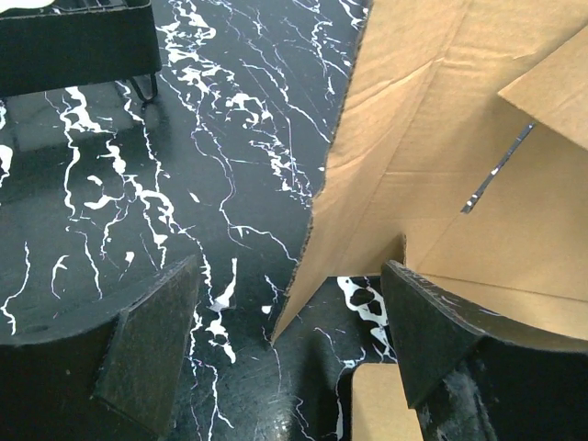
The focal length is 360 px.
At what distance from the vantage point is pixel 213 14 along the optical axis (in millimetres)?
392

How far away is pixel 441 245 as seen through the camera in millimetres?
220

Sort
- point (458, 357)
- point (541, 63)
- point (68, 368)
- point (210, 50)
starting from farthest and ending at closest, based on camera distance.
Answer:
point (210, 50), point (541, 63), point (458, 357), point (68, 368)

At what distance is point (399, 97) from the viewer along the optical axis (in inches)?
4.72

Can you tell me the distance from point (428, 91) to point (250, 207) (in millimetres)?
151

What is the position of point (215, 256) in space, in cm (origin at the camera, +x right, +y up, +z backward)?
(-5.1, -2.1, -22.9)

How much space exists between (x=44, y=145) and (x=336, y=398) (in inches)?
10.25

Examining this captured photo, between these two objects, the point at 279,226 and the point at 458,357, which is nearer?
the point at 458,357

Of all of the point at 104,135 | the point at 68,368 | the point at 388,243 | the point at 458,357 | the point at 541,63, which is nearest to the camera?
the point at 68,368

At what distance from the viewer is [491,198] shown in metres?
0.190

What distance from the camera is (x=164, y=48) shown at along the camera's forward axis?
1.124 feet

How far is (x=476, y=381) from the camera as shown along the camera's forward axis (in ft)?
0.246

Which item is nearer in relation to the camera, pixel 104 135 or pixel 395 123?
pixel 395 123

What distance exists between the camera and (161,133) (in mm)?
280

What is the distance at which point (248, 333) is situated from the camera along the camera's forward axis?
205 millimetres

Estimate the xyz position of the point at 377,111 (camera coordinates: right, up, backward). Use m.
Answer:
(0.026, 0.036, -0.116)

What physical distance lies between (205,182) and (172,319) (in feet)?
0.535

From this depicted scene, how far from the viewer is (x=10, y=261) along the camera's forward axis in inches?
8.07

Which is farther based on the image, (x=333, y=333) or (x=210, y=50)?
(x=210, y=50)

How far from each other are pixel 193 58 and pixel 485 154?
0.937 feet

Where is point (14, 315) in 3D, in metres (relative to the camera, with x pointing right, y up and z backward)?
(-0.150, -0.049, -0.189)

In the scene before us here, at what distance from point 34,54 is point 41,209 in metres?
0.100

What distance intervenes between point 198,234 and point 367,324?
0.399 ft
